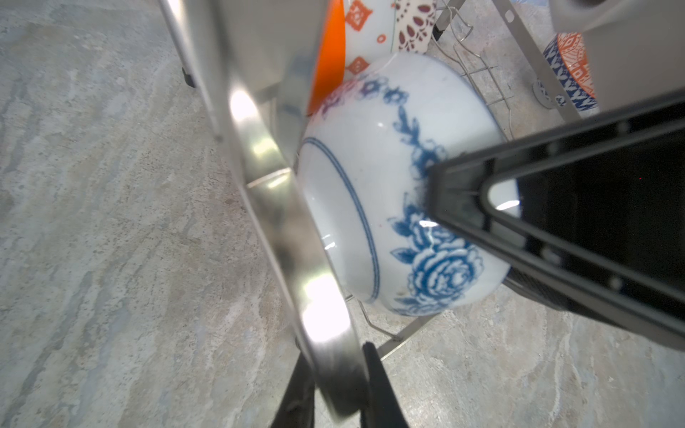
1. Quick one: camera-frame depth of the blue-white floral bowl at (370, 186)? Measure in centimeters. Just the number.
7.6
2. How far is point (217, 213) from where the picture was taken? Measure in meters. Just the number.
0.190
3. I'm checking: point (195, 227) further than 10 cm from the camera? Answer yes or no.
yes
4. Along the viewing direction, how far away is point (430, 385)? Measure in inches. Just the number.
8.2
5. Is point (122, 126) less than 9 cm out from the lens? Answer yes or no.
no
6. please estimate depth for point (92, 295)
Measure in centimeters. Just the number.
15.5
